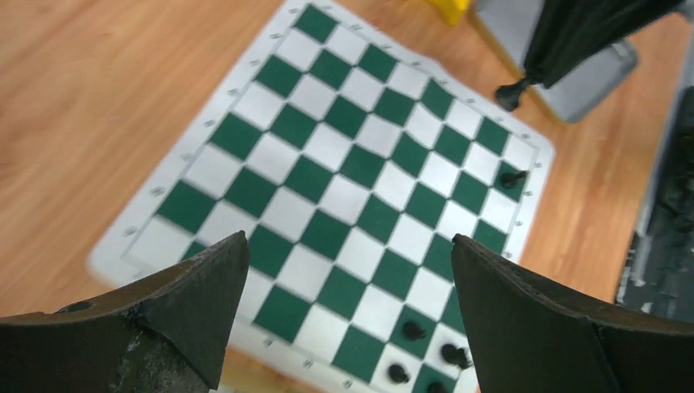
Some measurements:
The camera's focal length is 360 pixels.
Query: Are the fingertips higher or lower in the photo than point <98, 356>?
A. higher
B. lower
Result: A
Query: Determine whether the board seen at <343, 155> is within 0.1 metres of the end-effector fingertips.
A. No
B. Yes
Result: A
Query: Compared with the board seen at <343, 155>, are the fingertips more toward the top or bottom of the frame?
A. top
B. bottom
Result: B
